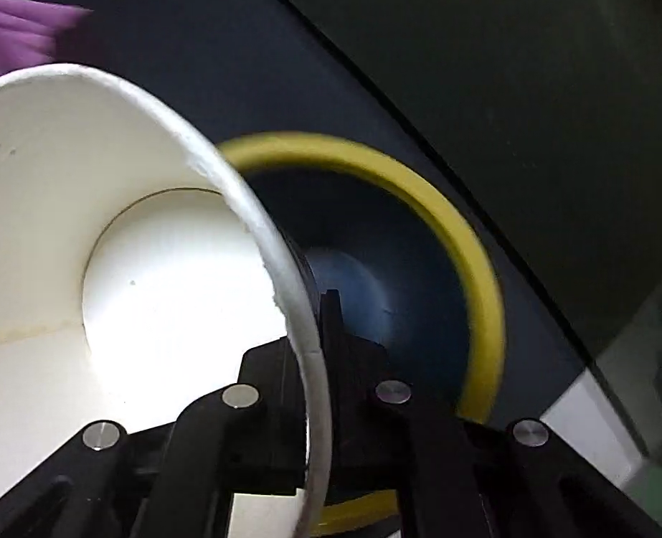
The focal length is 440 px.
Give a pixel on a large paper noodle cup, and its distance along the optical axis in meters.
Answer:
(79, 302), 0.180 meters

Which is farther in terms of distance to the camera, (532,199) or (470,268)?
(532,199)

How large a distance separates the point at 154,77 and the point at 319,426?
1054 millimetres

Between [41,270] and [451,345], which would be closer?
[41,270]

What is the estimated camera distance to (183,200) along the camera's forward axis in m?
0.166

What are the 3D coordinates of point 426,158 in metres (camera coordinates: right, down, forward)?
(0.203, -0.227, 0.901)

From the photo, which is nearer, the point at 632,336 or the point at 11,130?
the point at 11,130

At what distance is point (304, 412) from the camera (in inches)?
3.26

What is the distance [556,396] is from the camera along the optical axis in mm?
868

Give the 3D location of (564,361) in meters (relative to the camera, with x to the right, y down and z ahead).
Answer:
(0.511, 0.219, 0.872)

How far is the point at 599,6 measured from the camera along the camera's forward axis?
0.839 ft

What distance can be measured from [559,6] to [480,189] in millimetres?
474

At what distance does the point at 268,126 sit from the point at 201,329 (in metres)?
0.807

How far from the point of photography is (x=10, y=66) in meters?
0.248

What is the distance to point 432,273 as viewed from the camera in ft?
0.854

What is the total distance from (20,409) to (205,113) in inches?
34.62

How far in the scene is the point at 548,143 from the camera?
469 millimetres

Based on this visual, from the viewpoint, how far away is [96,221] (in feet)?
0.543
